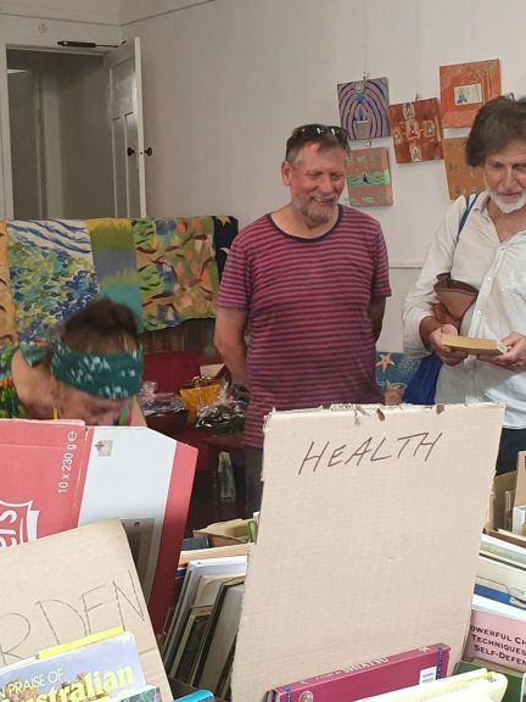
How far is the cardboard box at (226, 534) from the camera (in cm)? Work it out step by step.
Edge pixels: (193, 536), (252, 529)
Actual size: about 11.0 cm
Apparent size = sqrt((252 - 193)^2 + (536 - 529)^2) = 59 px
Focal length: about 1060 px
Depth = focal length * actual size / apparent size = 1060 * 11.0 / 59 = 197.6 cm
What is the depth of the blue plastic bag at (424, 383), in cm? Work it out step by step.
Edge pixels: (429, 354), (420, 405)
Actual size: about 14.4 cm
Apparent size = sqrt((429 - 420)^2 + (405 - 354)^2) = 52 px
Depth = focal length * actual size / apparent size = 1060 * 14.4 / 52 = 293.5 cm
